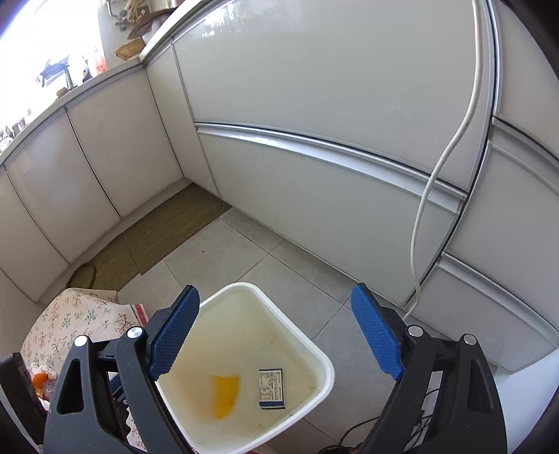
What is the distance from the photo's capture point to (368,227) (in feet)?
1.198

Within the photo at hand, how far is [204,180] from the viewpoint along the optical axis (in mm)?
843

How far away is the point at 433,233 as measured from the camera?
0.260 metres

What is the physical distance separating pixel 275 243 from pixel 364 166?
48.4 cm

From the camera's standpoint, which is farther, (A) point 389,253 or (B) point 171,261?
(B) point 171,261

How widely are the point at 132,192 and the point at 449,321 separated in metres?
1.259

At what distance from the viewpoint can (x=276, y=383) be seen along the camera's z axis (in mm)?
397

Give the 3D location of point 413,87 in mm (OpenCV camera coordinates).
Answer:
(158, -164, 167)

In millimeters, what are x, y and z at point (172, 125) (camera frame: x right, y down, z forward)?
(-442, -451, 769)

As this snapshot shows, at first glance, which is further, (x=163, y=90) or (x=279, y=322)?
(x=163, y=90)

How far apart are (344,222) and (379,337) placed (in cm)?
35.0

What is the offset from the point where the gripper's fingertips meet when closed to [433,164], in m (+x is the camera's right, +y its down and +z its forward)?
(0.197, -0.120, 0.079)

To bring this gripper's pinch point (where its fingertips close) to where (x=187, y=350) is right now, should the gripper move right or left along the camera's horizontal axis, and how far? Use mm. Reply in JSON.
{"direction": "left", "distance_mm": 155}

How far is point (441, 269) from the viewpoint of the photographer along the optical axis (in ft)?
0.911

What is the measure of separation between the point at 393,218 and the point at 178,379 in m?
0.458

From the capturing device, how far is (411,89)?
0.559 feet

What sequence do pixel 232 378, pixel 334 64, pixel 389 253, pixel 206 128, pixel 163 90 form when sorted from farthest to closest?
pixel 163 90 > pixel 206 128 > pixel 232 378 > pixel 389 253 > pixel 334 64

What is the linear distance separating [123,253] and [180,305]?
0.998m

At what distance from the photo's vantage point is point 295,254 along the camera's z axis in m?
0.693

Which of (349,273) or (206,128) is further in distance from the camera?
(206,128)

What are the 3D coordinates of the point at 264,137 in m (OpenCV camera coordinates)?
(-0.023, -0.196, 0.422)

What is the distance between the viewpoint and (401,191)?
270 millimetres

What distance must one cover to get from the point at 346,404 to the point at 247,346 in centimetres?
27.9

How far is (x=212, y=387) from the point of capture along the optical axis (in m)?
0.359

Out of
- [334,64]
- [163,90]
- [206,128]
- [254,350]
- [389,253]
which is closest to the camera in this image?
[334,64]

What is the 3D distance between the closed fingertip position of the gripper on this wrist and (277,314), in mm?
178

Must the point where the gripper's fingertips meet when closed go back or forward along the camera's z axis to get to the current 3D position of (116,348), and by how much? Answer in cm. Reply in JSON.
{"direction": "back", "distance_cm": 7.6}
